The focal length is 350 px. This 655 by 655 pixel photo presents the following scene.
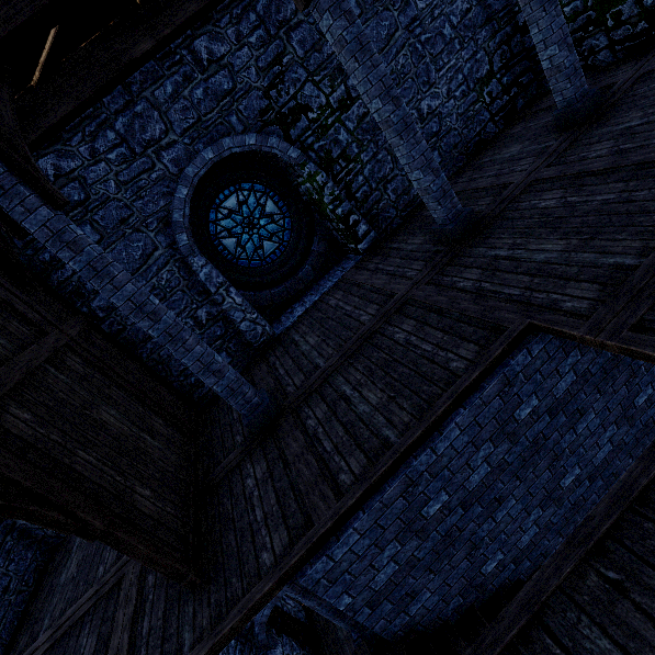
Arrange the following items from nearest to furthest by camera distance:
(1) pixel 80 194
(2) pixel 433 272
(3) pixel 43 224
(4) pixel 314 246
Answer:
(3) pixel 43 224 < (2) pixel 433 272 < (1) pixel 80 194 < (4) pixel 314 246

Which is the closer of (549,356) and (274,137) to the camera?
(549,356)

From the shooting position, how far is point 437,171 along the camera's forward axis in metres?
5.64

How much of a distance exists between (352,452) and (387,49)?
27.4ft

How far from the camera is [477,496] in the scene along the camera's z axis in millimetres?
4156

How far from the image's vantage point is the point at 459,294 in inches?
197

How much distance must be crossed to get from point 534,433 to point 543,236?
8.59ft

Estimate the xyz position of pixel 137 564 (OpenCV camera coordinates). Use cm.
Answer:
(-279, 347, 521)

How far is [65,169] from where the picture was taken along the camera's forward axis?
6.17 metres

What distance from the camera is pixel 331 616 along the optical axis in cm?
438

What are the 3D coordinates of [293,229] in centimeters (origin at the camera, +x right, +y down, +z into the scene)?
(-89, -253, 899)

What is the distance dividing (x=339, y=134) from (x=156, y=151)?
150 inches

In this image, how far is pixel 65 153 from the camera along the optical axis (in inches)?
241

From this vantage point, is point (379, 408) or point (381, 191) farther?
point (381, 191)

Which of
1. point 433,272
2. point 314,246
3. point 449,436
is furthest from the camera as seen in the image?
point 314,246

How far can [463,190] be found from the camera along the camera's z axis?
24.9 feet

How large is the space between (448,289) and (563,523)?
140 inches

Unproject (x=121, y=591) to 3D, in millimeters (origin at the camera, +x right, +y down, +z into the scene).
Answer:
(-2898, 3703, 4988)

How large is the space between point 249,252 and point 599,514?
8.00 meters

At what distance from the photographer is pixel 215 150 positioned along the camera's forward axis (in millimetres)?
6822

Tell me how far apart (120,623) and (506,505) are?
200 inches

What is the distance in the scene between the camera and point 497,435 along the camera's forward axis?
13.2ft
